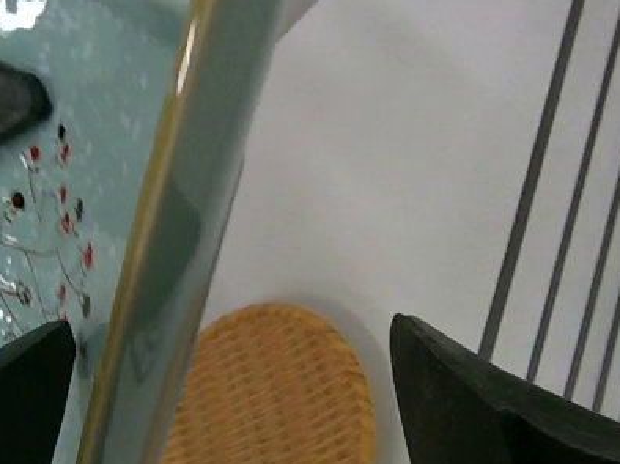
Relative to the camera, pixel 562,246 sits at a depth of 0.337 m.
As far as I can tell, pixel 137,268 is 0.104 m from the camera.
As far as I can tell, pixel 126,69 is 0.141 m from the camera.
Pixel 140,260 appears at a camera distance of 0.104 m.
Pixel 310,27 lies at roughly 0.553 m from the camera.
Along the camera's viewing axis, pixel 41,394 is 0.116 m out.
